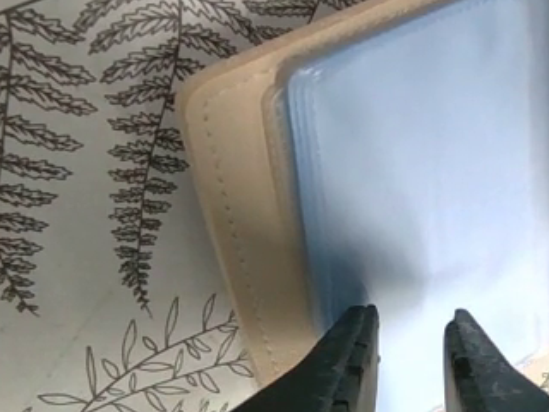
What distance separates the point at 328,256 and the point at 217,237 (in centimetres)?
2.1

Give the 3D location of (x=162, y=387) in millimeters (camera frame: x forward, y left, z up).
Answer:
(140, 20, -33)

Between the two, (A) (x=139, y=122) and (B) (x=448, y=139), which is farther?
(B) (x=448, y=139)

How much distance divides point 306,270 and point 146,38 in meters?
0.050

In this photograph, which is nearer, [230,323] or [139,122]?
[139,122]

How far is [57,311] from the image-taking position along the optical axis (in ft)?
0.413

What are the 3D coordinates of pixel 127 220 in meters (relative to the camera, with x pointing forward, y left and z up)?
(0.126, 0.023, -0.002)

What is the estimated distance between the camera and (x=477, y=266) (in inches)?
6.15

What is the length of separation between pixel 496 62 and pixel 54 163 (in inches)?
3.22

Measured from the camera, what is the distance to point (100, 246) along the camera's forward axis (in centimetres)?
12.5

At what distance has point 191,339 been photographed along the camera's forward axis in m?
0.139

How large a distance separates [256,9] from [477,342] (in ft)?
0.212

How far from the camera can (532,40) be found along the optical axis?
0.467 ft

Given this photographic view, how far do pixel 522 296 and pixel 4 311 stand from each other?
0.355ft

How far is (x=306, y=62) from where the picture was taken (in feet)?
0.408

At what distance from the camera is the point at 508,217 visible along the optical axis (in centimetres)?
15.5

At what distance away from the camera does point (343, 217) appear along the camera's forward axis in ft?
0.448

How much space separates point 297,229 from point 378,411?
5.2 centimetres

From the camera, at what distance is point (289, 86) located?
12.4 centimetres

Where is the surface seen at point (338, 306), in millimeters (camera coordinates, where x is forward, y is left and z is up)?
(144, -13, -20)
